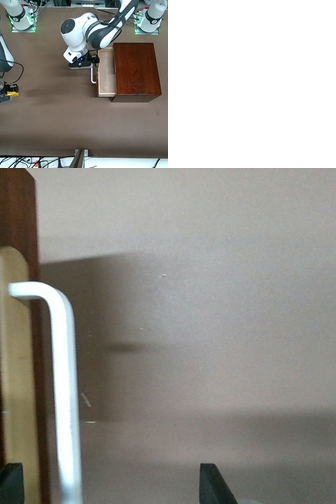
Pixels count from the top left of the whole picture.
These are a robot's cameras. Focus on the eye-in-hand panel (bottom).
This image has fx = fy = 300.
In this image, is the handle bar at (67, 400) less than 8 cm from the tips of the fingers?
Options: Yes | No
Yes
